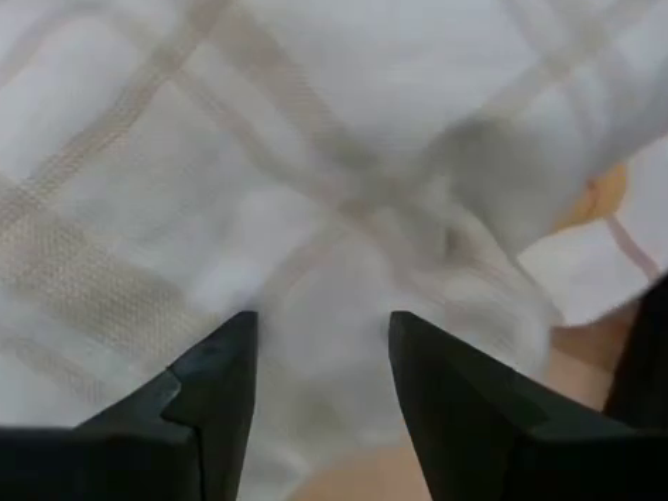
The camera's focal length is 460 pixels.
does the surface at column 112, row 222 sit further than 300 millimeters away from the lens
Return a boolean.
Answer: False
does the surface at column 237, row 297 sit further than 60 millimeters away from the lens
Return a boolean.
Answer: True
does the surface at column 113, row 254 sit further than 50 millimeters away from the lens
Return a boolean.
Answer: True
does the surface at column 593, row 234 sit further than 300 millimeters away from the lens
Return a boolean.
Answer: False
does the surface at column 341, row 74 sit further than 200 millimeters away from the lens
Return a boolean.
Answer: False
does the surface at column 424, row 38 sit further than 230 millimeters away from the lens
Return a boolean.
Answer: False
